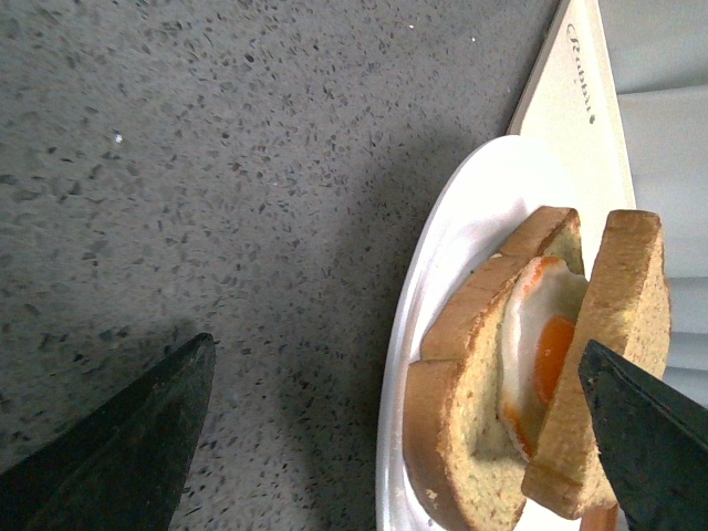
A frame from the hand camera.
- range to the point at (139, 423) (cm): 7.1
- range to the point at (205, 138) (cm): 11.0
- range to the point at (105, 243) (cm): 9.2
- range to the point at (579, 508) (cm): 14.3
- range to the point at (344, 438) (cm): 14.8
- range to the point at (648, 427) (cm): 8.0
